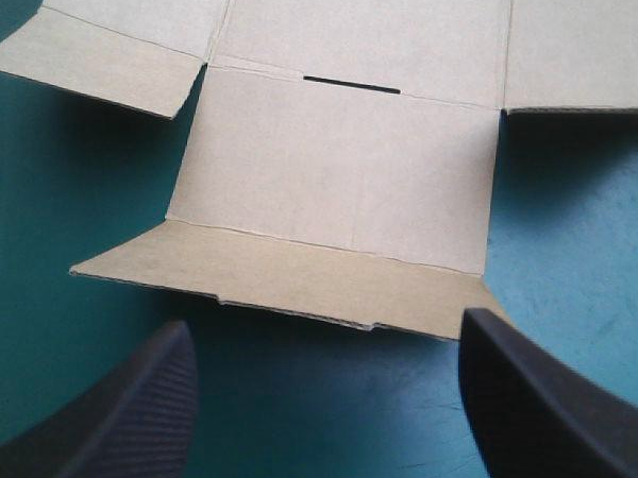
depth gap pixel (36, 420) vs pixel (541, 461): 196mm.
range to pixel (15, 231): 303mm.
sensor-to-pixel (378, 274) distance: 258mm.
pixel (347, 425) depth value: 272mm.
